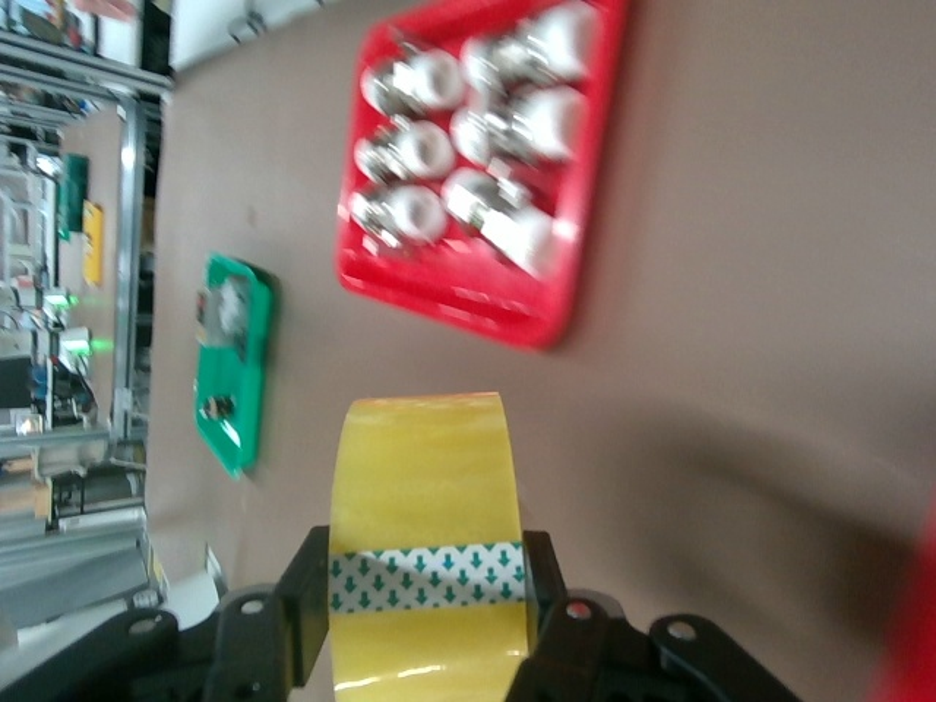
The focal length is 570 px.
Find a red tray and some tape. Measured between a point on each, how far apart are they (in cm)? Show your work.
Red tray: pixel (457, 281), depth ≈ 49.7 cm
Tape: pixel (427, 571), depth ≈ 13.8 cm
Offset across the image ≈ 11.6 cm
Depth offset = 49.7 - 13.8 = 35.9 cm
Total distance = sqrt(offset across the image^2 + depth offset^2) = sqrt(11.6^2 + 35.9^2) = 37.7 cm
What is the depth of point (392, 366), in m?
0.586
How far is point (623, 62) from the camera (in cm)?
36.9
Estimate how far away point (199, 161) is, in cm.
115.8
